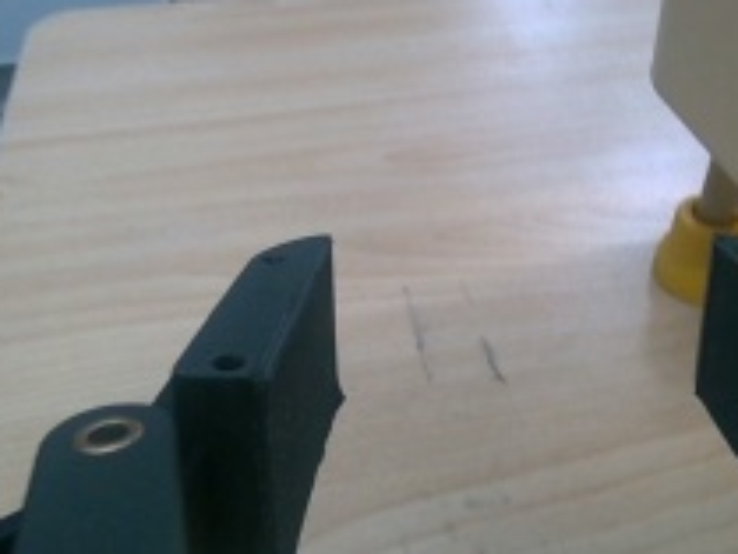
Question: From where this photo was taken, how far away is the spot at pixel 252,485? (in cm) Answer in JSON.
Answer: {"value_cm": 7.5}

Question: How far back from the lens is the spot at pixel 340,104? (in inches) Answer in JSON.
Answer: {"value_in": 14.2}

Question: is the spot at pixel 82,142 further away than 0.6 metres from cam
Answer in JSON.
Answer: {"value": false}

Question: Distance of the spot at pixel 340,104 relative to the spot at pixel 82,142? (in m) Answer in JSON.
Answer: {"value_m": 0.114}

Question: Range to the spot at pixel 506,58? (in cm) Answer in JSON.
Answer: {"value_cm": 39.3}

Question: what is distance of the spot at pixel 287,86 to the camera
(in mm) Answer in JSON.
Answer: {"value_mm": 373}

